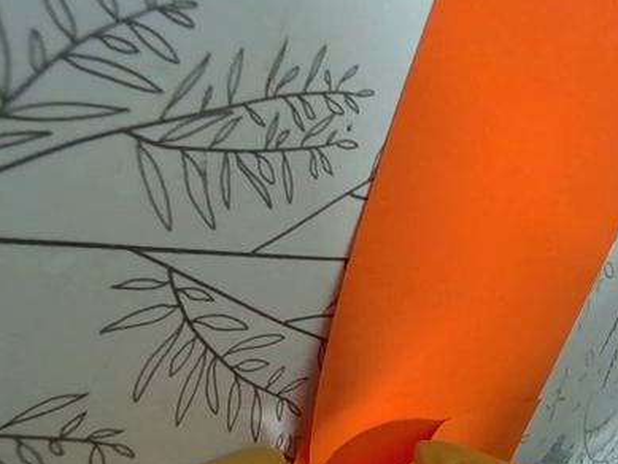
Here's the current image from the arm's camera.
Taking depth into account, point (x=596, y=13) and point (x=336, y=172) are 6.5 centimetres apart.
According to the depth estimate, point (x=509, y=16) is 9.2 centimetres from the camera.
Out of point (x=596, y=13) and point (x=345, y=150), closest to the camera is point (x=345, y=150).
